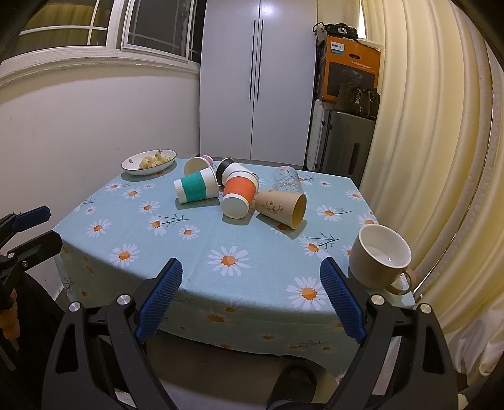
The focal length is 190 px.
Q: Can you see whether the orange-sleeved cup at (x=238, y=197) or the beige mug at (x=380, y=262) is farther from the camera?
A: The orange-sleeved cup lies farther out.
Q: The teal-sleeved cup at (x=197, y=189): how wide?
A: roughly 6.2cm
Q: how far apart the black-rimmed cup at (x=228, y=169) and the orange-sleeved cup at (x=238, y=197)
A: ~12.7cm
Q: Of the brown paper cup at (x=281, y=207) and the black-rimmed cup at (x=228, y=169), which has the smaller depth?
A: The brown paper cup is nearer the lens.
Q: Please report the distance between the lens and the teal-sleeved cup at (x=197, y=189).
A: About 40.7cm.
